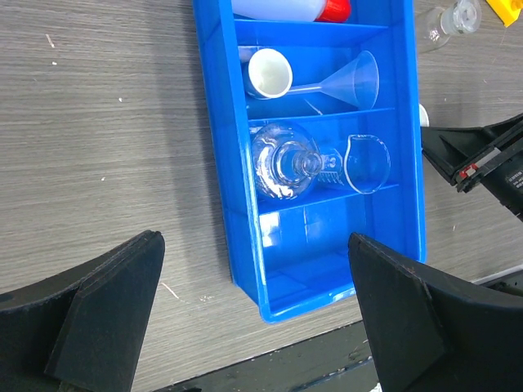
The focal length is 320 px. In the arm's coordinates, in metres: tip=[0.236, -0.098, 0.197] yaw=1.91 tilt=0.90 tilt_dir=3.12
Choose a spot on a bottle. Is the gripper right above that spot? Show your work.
Bottle: at (286, 153)
Spot straight below the gripper: (181, 207)
Offset right in the image ~ 0.082 m
Offset up in the image ~ 0.051 m
Image right, in the arm's axes = (cos(yaw), sin(yaw)) = (cos(1.91), sin(1.91)) = (-0.333, 0.943)
Image up, in the arm's axes = (-sin(yaw), cos(yaw)) = (-0.943, -0.333)
Move = offset right * image right + offset up * image up = 0.082 * (-0.333, 0.943) + 0.051 * (-0.943, -0.333) = (-0.075, 0.060) m
Goal = tip + move = (0.236, -0.098) + (-0.075, 0.060) = (0.161, -0.038) m
Length of the move = sqrt((-0.075)**2 + 0.060**2) = 0.096 m
Lined up (within 0.02 m)? 0.096 >= 0.02, so no
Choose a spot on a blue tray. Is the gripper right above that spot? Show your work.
Blue tray: at (288, 247)
Spot straight below the gripper: (181, 207)
Offset right in the image ~ 0.120 m
Offset up in the image ~ -0.050 m
Image right, in the arm's axes = (cos(yaw), sin(yaw)) = (cos(1.91), sin(1.91)) = (-0.333, 0.943)
Image up, in the arm's axes = (-sin(yaw), cos(yaw)) = (-0.943, -0.333)
Move = offset right * image right + offset up * image up = 0.120 * (-0.333, 0.943) + (-0.050) * (-0.943, -0.333) = (0.007, 0.130) m
Goal = tip + move = (0.236, -0.098) + (0.007, 0.130) = (0.243, 0.032) m
Length of the move = sqrt(0.007**2 + 0.130**2) = 0.130 m
Lined up (within 0.02 m)? 0.130 >= 0.02, so no
